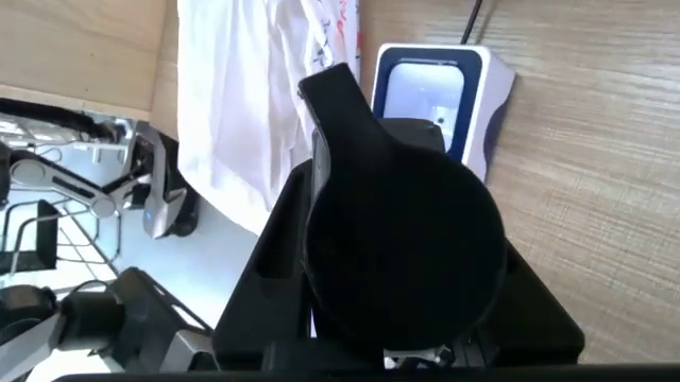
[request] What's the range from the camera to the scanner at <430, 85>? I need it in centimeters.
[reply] 25.6 centimeters
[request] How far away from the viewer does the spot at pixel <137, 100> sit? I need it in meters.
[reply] 0.681 meters
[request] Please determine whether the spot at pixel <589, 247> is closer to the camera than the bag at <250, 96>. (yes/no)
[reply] yes
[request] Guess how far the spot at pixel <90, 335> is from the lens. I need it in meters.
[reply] 0.472 meters
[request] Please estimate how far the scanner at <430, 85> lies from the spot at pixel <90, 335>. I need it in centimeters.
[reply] 54.3 centimeters
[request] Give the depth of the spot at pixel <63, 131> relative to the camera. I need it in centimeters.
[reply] 227.6 centimeters
